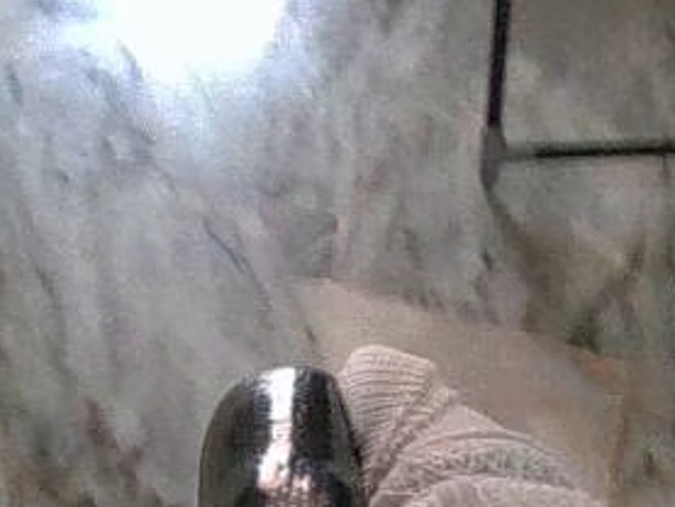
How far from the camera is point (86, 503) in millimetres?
806

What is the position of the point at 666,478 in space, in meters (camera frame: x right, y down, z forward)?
(0.290, 0.200, 0.865)

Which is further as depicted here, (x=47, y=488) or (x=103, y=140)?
(x=103, y=140)

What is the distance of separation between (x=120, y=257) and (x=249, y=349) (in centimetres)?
17.8

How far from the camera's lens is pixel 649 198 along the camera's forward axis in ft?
3.66

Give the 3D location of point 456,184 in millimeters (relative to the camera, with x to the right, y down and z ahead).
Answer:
(131, -74, 1112)

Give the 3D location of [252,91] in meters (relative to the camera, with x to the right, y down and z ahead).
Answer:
(-0.103, -0.190, 1.202)

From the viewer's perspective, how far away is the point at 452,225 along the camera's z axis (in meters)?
1.07

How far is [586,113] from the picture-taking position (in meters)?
1.21

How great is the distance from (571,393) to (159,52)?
662 millimetres

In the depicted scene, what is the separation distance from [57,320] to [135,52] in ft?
1.42

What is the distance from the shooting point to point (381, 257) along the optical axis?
1.03 meters

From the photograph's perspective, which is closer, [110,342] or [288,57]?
[110,342]

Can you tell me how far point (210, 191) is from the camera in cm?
107.7

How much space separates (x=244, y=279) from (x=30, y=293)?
0.21 m

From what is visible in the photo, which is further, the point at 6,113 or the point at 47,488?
the point at 6,113

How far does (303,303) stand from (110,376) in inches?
7.94

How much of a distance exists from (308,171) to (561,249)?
0.29 meters

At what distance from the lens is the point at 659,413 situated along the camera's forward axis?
913 millimetres

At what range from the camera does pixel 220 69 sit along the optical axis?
122.8 cm

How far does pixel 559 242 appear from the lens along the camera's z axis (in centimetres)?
105.9
